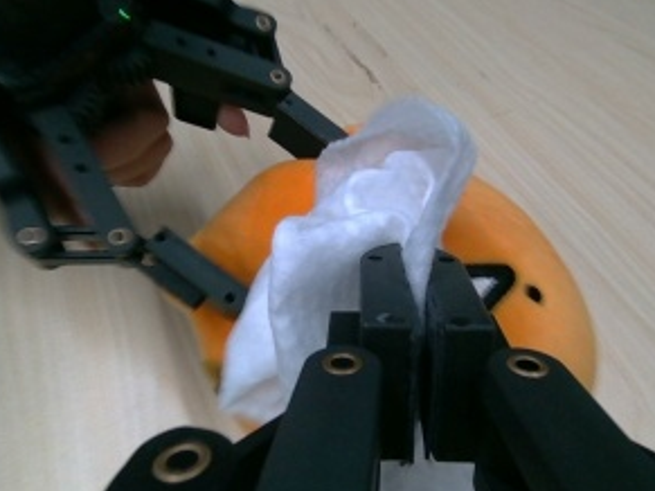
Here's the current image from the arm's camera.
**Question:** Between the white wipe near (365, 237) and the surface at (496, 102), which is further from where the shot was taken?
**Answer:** The surface at (496, 102).

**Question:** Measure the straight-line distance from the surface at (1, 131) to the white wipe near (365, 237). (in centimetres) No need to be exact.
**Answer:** 12cm.

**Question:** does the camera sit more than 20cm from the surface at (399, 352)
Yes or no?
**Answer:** No.

